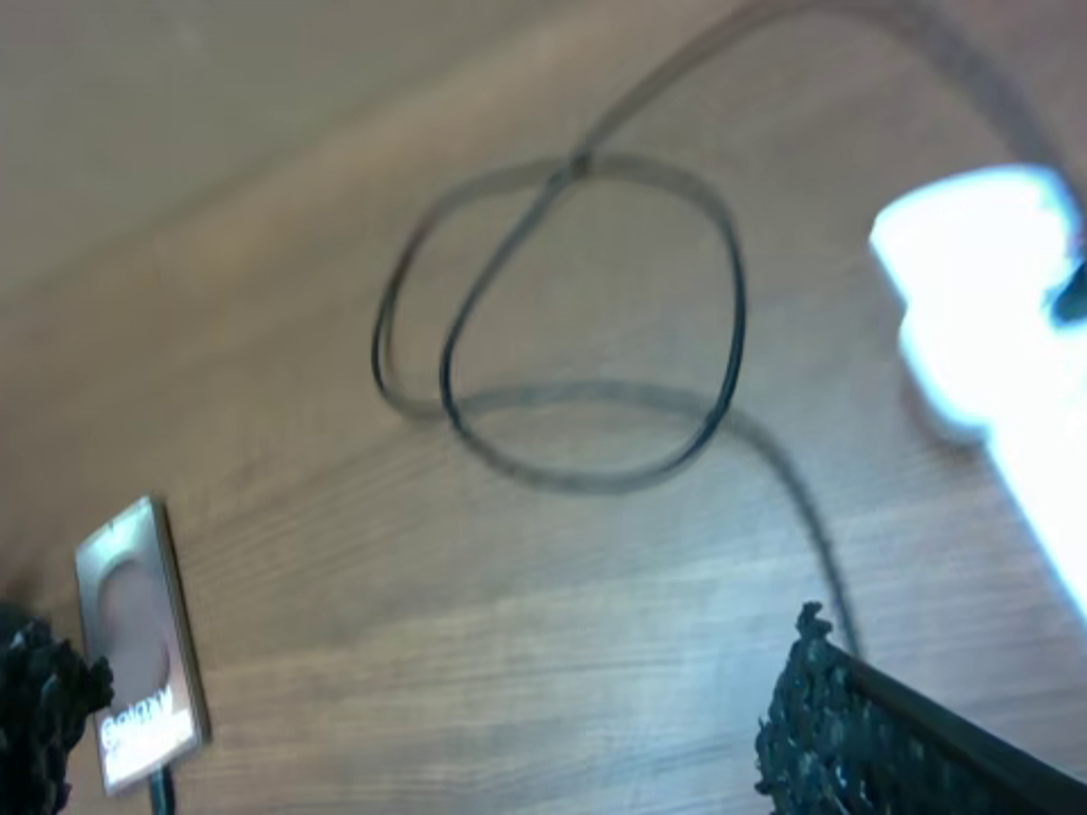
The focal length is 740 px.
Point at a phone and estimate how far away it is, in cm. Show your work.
Location: (141, 641)
Edge pixels: (121, 513), (158, 771)
Apparent span = √((158 − 121)² + (771 − 513)²) = 261 px
Real span ≈ 16.4 cm
Distance from the camera = focal length × real span / apparent span = 740 × 16.4 / 261 = 46.5 cm
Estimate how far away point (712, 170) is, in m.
0.391
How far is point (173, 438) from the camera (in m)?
0.511
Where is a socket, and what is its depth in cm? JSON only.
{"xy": [1054, 408], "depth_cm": 25.7}
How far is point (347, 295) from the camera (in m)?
0.483
